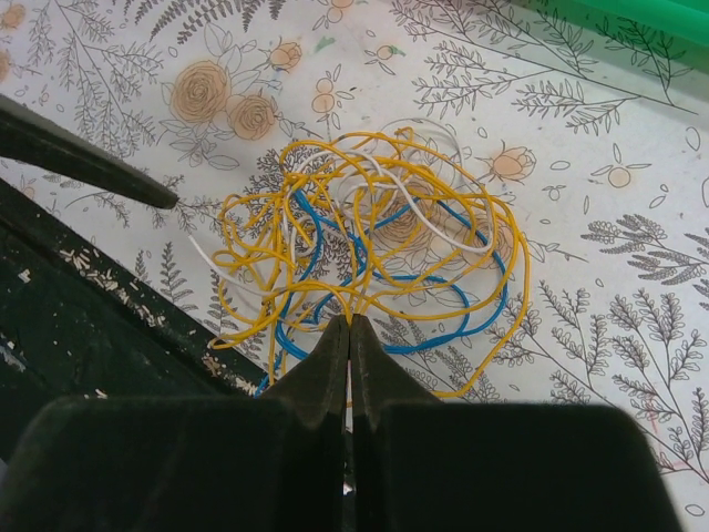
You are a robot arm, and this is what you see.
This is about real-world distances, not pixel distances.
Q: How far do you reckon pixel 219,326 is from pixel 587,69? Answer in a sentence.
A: The segment joining pixel 219,326 and pixel 587,69 has a length of 9 inches.
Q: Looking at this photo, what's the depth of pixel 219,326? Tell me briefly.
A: Pixel 219,326 has a depth from the camera of 9 inches.
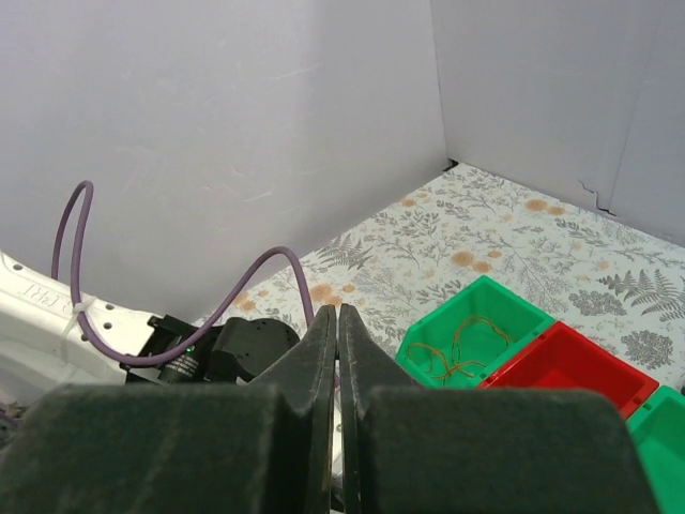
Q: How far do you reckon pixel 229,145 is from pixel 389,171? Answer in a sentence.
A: The segment joining pixel 229,145 and pixel 389,171 has a length of 15 inches.
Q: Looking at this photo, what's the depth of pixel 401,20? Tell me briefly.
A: Pixel 401,20 has a depth from the camera of 32 inches.
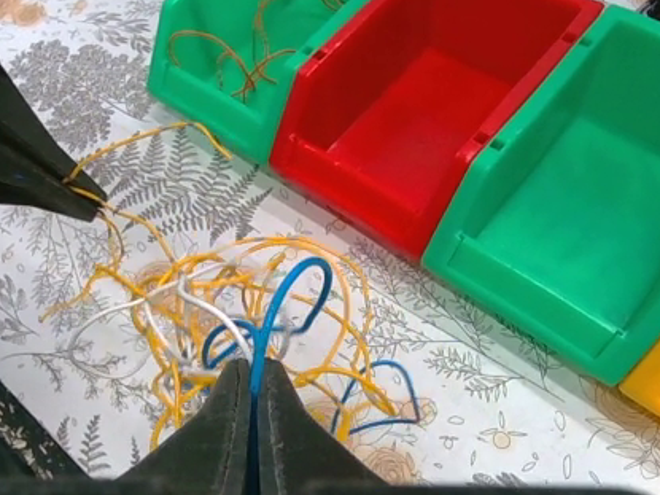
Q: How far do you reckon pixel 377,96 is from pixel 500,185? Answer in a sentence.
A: The segment joining pixel 377,96 and pixel 500,185 has a length of 5 inches.
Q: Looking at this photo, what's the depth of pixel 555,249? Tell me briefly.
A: Pixel 555,249 has a depth from the camera of 16 inches.
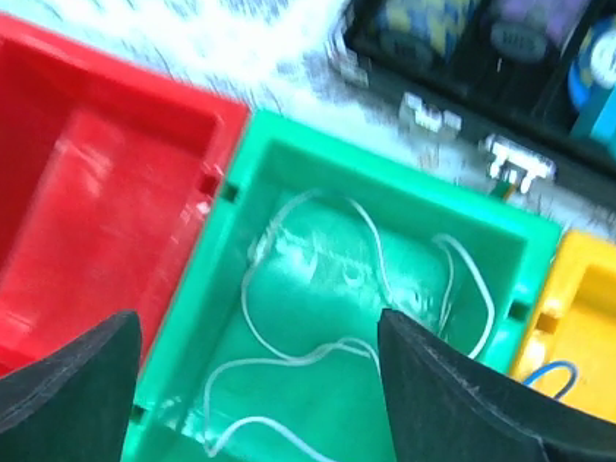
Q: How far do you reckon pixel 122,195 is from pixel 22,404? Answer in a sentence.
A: The segment joining pixel 122,195 and pixel 22,404 has a length of 9 inches.
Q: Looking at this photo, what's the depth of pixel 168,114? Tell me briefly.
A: Pixel 168,114 has a depth from the camera of 9 inches.
